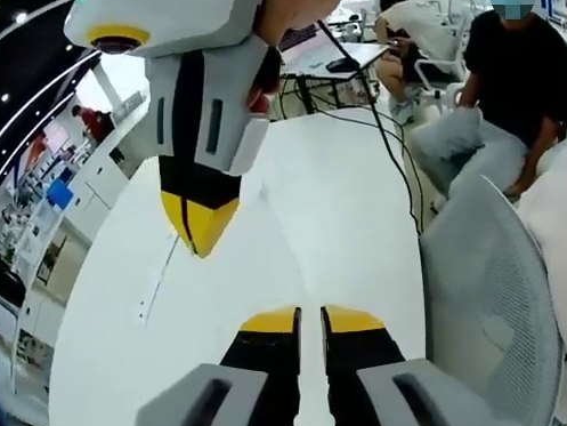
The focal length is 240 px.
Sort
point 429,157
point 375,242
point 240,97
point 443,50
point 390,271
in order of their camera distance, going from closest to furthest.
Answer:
1. point 240,97
2. point 390,271
3. point 375,242
4. point 429,157
5. point 443,50

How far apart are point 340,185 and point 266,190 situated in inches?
7.31

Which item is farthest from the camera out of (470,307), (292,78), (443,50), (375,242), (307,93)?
(443,50)

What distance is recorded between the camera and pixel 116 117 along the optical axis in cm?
312.8

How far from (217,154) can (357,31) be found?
2.067 meters

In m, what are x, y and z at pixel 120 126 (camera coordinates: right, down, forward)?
(-2.438, -1.188, 2.794)

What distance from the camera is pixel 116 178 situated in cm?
205.2

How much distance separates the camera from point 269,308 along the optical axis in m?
0.401

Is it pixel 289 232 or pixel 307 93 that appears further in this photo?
pixel 307 93

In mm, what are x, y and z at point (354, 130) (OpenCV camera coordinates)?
(195, -229, 628)

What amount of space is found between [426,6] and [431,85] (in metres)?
0.600

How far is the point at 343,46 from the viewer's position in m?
0.757

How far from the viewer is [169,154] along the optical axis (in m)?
0.126

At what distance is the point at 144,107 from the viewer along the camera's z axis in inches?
107.70

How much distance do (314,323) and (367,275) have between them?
0.117 meters

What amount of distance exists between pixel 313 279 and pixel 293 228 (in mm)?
122

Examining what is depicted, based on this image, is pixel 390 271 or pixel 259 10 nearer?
pixel 259 10

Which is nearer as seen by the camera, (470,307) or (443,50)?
(470,307)

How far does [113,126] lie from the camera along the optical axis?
3.095 meters

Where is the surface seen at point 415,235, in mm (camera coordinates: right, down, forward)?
(229, 44, 377)

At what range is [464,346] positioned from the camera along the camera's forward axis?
217 millimetres

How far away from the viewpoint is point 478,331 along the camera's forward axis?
0.204 m

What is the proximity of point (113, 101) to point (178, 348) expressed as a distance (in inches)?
244.70
